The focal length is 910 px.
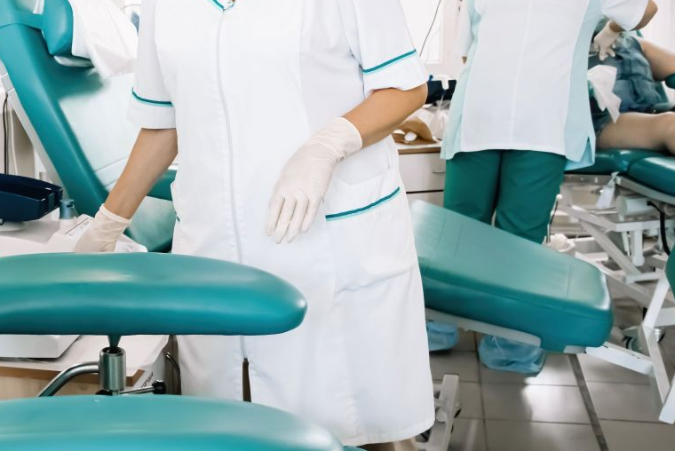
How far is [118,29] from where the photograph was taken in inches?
78.6

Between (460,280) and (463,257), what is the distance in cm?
14

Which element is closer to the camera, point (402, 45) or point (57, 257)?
point (57, 257)

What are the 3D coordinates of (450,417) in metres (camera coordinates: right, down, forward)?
(0.28, 0.48, 2.26)

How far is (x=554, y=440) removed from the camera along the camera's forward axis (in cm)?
243

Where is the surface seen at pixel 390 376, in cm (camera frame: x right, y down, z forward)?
(9, 25, 148)

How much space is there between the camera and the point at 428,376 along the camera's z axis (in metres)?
1.56

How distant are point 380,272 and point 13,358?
0.55m

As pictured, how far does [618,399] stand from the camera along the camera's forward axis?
8.85ft

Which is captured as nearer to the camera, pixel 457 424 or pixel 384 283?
pixel 384 283

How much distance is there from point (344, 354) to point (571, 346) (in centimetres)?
61

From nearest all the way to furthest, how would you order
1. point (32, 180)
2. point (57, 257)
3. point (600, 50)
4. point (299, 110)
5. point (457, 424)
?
point (57, 257) < point (299, 110) < point (32, 180) < point (457, 424) < point (600, 50)

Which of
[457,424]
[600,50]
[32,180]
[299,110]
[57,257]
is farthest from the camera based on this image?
[600,50]

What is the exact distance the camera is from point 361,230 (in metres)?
1.43

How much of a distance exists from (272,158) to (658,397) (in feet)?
3.08

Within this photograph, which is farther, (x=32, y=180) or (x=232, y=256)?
(x=32, y=180)

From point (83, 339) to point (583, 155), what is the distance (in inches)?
81.0

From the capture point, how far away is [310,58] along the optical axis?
4.52ft

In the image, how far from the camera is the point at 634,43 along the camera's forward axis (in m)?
3.89

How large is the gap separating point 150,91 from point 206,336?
1.37 ft

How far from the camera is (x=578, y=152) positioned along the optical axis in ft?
9.44

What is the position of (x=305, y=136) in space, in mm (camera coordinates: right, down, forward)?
(-49, -136, 1394)

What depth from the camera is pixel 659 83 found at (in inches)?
159
